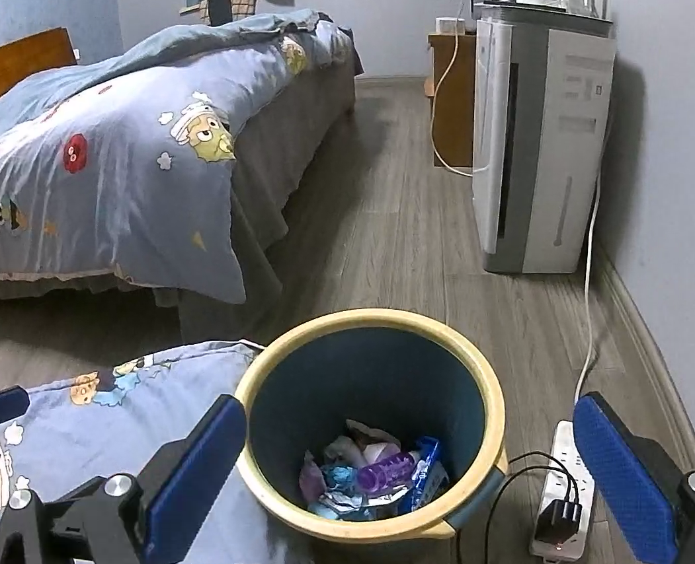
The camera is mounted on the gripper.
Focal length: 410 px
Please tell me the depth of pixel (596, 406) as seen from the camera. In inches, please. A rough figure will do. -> 4 in
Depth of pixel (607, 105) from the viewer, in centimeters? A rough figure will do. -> 62 cm
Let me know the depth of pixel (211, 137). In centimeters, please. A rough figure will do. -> 58 cm
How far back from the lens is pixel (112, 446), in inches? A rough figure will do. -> 15 in
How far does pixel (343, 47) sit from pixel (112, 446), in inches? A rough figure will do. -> 63 in
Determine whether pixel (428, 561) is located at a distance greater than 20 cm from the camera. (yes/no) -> yes
